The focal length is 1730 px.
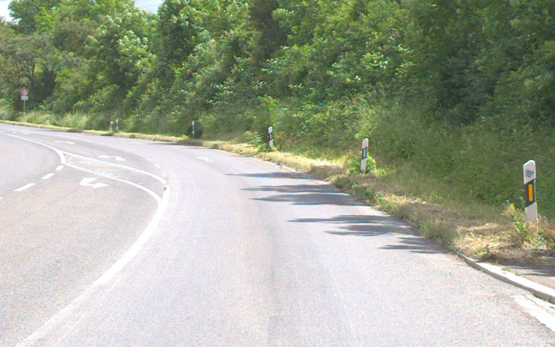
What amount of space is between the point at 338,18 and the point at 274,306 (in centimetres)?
5680

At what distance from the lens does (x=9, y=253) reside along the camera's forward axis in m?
18.6

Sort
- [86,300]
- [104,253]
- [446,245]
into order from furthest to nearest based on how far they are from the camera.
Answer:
[446,245] → [104,253] → [86,300]

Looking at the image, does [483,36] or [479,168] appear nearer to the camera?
[479,168]

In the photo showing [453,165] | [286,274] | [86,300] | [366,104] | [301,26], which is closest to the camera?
[86,300]

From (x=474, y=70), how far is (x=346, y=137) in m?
17.1

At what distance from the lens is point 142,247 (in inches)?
775

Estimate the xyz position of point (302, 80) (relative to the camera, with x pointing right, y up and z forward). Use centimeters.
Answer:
(106, 386, 7239)

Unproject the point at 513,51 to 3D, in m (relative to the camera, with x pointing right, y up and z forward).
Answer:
(4.50, 2.31, 32.73)

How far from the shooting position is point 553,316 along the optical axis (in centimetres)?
1350

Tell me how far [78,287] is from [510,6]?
18.6 m

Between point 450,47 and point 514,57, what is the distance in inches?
197

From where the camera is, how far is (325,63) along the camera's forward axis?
67428 mm

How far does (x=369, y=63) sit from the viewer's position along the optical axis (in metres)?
59.0

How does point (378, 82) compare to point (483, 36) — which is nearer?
point (483, 36)

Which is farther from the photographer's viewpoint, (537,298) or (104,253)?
(104,253)

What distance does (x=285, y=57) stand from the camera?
7918 centimetres

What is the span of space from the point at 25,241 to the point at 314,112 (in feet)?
130

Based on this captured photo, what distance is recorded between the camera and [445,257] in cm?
1884

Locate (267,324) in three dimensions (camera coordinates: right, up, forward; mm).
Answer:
(-76, -1103, 12752)

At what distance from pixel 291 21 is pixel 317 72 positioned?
10.4m

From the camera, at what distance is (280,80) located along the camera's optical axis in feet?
247

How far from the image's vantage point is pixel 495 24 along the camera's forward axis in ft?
119
